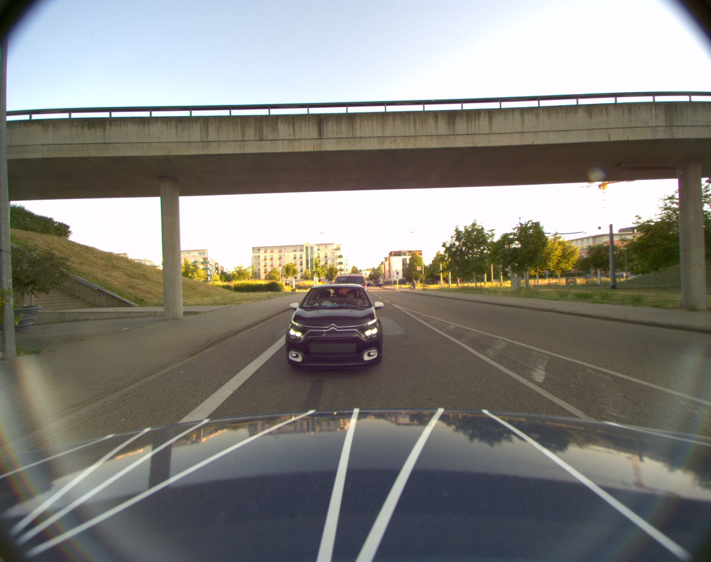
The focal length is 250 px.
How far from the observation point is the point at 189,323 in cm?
945

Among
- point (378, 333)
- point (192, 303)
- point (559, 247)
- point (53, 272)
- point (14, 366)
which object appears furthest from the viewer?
point (559, 247)

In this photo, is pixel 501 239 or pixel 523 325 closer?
pixel 523 325

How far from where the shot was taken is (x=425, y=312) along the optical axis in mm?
12197

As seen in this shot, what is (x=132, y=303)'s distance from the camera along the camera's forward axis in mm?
14963

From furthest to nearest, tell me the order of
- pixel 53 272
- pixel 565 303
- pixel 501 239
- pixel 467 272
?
1. pixel 467 272
2. pixel 501 239
3. pixel 565 303
4. pixel 53 272

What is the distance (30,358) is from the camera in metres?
5.18

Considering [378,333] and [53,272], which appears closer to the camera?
[378,333]

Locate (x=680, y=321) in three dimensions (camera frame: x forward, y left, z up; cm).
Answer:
(825, -1069, -125)

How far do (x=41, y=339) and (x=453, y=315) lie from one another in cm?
1460

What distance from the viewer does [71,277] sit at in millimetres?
9462

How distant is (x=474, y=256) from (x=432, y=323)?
66.7 feet

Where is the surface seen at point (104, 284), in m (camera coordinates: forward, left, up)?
(15.66, 15.84, -0.02)

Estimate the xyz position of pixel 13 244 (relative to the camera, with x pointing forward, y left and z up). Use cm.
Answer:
(1525, 2098, 242)

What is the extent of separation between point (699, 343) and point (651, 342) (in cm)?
110

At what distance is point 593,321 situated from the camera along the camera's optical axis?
31.2 ft

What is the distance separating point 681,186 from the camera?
9975 millimetres

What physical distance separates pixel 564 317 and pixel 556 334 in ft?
13.4

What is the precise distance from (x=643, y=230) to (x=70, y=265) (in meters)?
39.3

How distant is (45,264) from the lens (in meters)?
8.51

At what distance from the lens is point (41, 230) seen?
60.6ft

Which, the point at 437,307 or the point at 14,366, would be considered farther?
the point at 437,307

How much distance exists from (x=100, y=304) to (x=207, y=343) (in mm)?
13596
